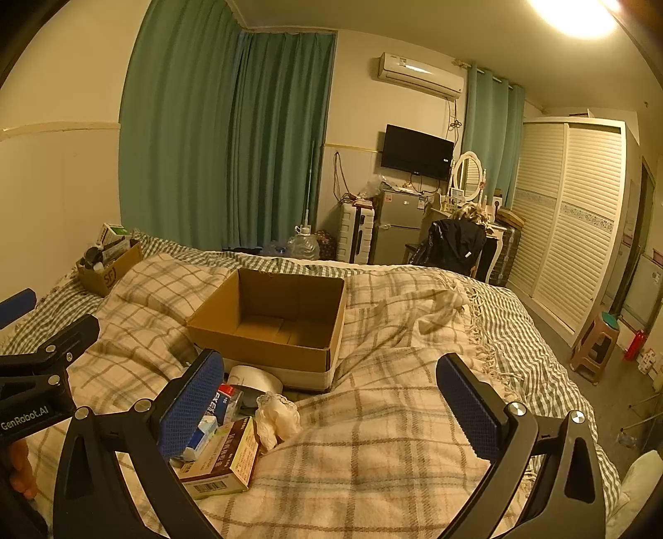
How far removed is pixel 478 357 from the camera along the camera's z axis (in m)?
0.371

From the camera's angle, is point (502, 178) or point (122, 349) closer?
point (122, 349)

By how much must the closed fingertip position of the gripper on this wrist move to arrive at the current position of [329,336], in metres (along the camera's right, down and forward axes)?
(-0.004, 0.074, 0.348)

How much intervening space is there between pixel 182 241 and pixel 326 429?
171.6cm

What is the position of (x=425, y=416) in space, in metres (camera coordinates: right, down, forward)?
(0.098, 0.144, 0.225)

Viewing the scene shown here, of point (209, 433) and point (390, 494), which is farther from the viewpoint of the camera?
point (209, 433)

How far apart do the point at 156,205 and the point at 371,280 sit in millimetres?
1280

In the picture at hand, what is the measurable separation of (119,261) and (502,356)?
1.010 metres

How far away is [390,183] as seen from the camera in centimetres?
227.8

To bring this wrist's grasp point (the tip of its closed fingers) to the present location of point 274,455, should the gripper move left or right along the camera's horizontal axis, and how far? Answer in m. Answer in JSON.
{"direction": "left", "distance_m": 0.057}

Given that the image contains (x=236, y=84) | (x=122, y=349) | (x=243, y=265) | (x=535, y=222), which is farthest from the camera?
(x=535, y=222)

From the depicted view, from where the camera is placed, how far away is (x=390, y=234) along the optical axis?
2173 millimetres

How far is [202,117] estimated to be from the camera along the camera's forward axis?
1.426 meters

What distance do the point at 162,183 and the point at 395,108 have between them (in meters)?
2.136

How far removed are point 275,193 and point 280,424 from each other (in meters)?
2.440

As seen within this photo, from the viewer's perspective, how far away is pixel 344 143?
2.209 metres

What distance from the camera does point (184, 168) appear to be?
4.595 ft

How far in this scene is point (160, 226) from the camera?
1231mm

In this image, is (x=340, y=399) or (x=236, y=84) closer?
(x=340, y=399)

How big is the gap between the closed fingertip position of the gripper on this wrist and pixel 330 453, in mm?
140

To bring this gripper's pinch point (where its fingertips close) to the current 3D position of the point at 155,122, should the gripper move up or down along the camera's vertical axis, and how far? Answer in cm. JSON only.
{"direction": "up", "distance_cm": 86.4}

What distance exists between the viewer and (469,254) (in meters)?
1.409

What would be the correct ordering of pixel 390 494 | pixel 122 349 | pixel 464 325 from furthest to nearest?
1. pixel 464 325
2. pixel 122 349
3. pixel 390 494

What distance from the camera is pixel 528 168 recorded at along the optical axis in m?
2.050

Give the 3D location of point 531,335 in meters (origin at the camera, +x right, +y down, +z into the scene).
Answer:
(0.519, 0.148, 0.501)

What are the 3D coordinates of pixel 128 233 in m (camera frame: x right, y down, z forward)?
(-0.657, -0.144, 0.628)

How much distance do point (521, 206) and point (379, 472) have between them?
121.83 inches
